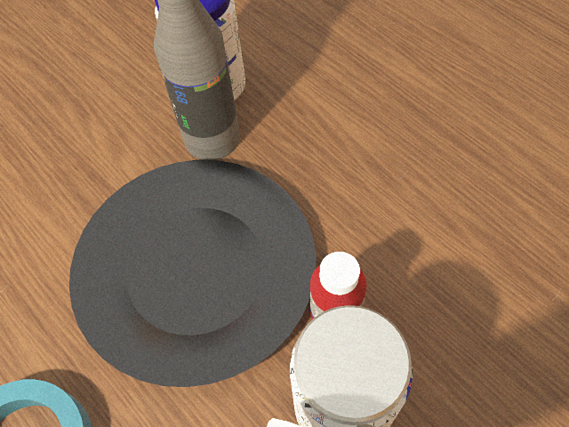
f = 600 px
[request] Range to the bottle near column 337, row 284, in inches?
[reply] Estimated at 17.5 inches.
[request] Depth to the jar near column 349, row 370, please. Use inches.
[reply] That's 14.5 inches.
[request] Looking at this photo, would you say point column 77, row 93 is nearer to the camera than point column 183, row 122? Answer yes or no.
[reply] No
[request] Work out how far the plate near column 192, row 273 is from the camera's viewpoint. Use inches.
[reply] About 21.7 inches from the camera.
